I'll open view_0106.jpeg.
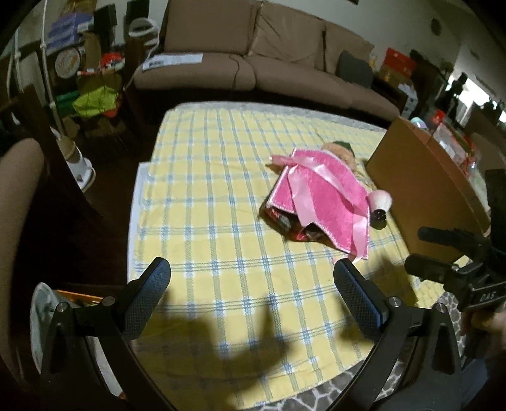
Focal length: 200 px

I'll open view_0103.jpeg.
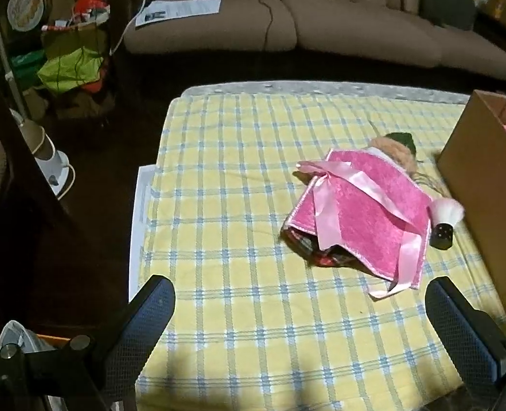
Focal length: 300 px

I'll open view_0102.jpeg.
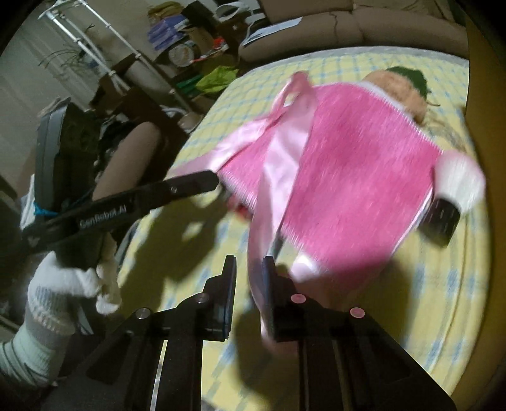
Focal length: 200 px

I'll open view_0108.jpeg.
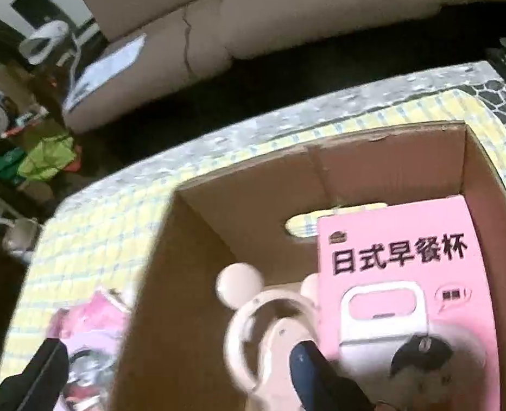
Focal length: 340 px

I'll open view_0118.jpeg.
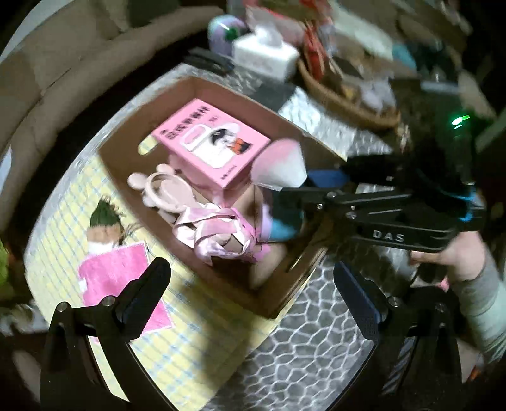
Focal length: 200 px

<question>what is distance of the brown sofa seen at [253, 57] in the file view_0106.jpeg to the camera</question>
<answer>1.001 m</answer>
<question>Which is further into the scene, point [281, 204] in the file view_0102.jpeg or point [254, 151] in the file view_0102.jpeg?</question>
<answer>point [254, 151] in the file view_0102.jpeg</answer>
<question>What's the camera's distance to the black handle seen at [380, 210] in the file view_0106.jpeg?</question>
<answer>0.278 m</answer>
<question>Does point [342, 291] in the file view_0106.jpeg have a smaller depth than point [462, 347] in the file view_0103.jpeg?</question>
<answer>no</answer>
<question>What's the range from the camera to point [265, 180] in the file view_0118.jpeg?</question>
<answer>0.172 m</answer>
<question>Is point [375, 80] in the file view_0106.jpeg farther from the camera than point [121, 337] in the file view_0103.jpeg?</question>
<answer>yes</answer>
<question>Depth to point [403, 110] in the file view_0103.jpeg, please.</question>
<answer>0.521 m</answer>
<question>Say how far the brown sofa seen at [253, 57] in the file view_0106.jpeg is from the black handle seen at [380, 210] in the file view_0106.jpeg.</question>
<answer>1.216 m</answer>
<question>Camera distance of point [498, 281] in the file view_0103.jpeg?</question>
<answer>0.281 m</answer>
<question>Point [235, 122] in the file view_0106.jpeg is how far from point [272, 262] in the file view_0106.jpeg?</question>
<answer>0.308 m</answer>
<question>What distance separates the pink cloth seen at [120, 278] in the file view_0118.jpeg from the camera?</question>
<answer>0.262 m</answer>
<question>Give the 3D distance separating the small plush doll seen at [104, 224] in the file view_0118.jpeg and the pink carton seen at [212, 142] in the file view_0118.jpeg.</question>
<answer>0.239 m</answer>
